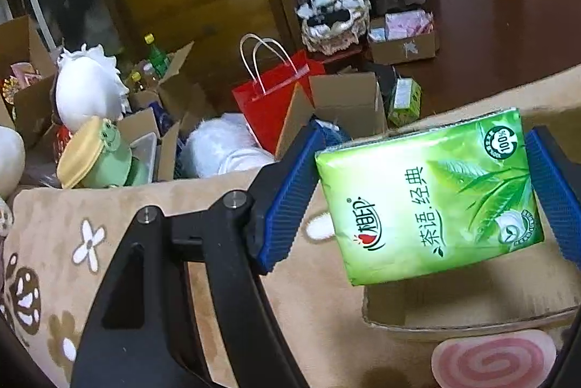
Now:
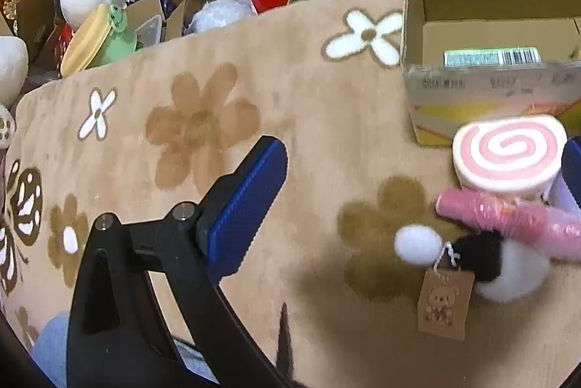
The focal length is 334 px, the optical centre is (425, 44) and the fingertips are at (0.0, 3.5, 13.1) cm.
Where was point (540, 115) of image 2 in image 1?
[528, 331]
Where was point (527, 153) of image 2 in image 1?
[510, 370]
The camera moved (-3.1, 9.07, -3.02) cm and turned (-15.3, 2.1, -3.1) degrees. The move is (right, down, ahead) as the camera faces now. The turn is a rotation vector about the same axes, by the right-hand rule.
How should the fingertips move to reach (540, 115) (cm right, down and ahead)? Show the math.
Same point in image 1: (528, 331)
Lens distortion: too large to triangulate
Estimated depth ≈ 22.3 cm
Right of the camera ≈ 8.2 cm
Down from the camera ≈ 5.1 cm
From the fingertips = (right, down, depth) - fingertips = (8.2, 5.1, 22.3) - (0.0, 3.5, 13.1) = (8.2, 1.6, 9.2) cm
Is that point where the fingertips would close? no
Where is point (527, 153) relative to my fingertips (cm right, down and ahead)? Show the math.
Same point in image 1: (510, 370)
Lens distortion: too large to triangulate
Estimated depth ≈ 20.7 cm
Right of the camera ≈ 6.9 cm
Down from the camera ≈ 7.3 cm
From the fingertips = (right, down, depth) - fingertips = (6.9, 7.3, 20.7) - (0.0, 3.5, 13.1) = (6.9, 3.8, 7.6) cm
Is that point where the fingertips would close? no
